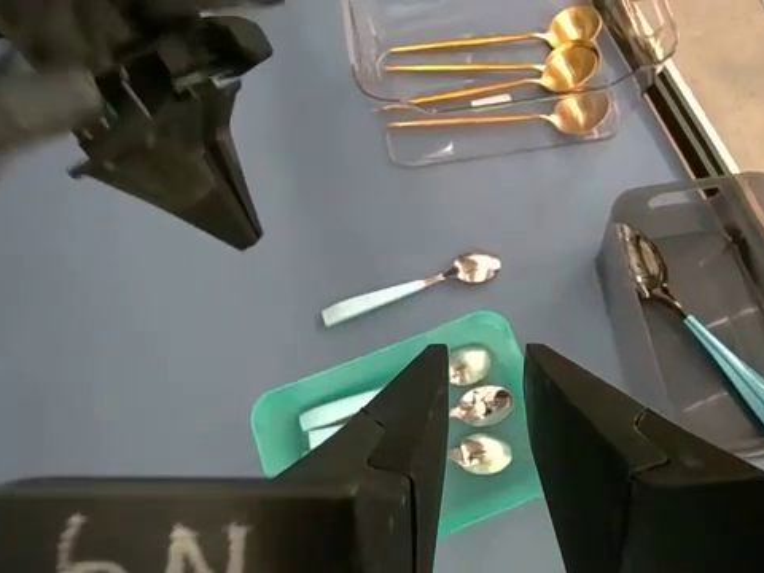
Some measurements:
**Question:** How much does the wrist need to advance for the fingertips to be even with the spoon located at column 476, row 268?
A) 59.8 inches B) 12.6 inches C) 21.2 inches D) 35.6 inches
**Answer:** B

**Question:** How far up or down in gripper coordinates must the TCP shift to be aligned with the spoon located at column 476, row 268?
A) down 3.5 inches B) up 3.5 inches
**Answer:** A

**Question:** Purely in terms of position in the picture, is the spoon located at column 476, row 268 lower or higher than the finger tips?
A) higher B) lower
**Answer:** A

